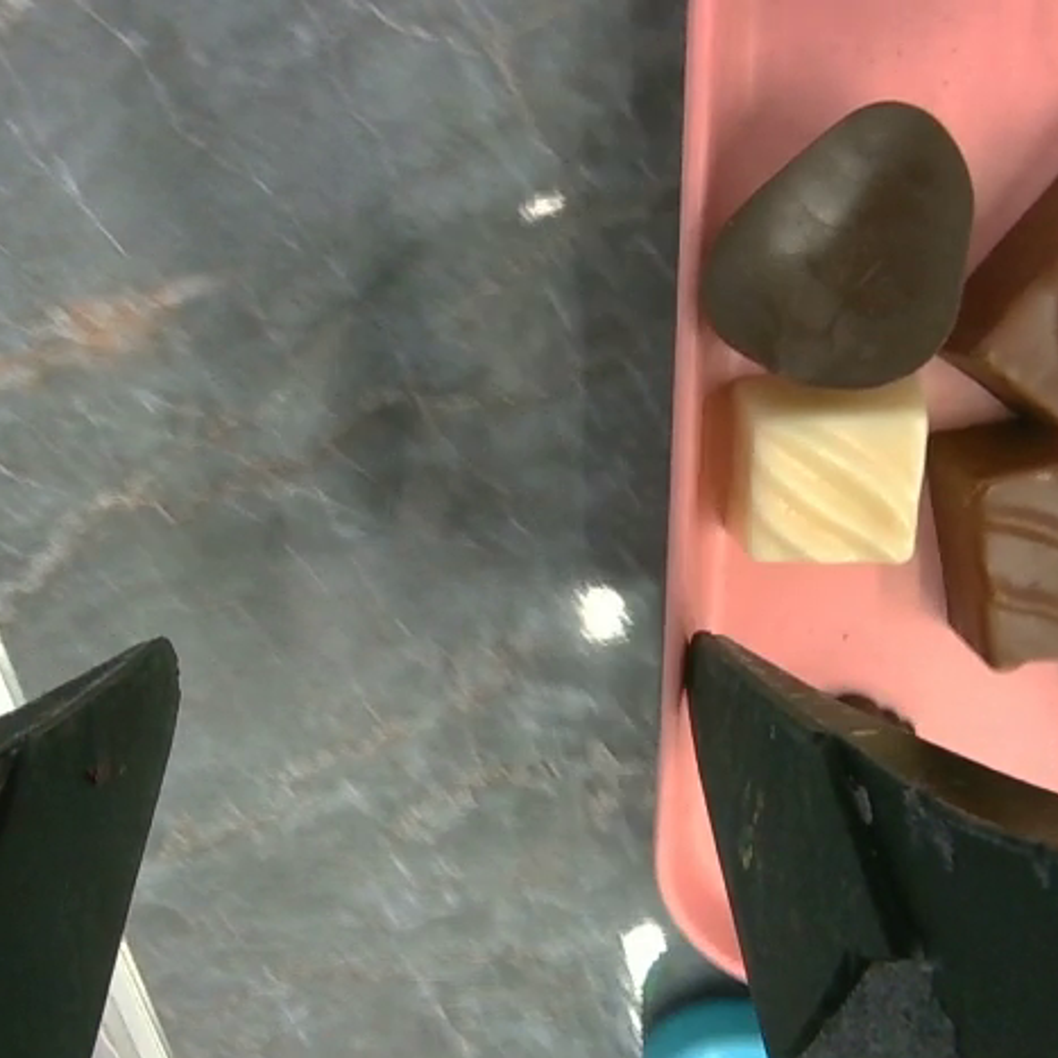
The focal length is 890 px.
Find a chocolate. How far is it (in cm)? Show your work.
Pixel: (1022, 488)
Endpoints: (1017, 419), (1045, 658)
Size in pixels = √((1045 − 1017)² + (658 − 419)²) = 241 px
Actual size ≈ 3.4 cm
Depth = focal length × actual size ÷ size in pixels = 890 × 3.4 ÷ 241 = 12.6 cm
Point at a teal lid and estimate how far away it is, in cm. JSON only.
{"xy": [705, 1043], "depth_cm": 18.7}
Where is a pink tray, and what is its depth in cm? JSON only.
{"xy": [1022, 78], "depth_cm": 11.4}
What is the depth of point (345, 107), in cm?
13.3
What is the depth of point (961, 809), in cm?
7.6
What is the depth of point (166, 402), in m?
0.159
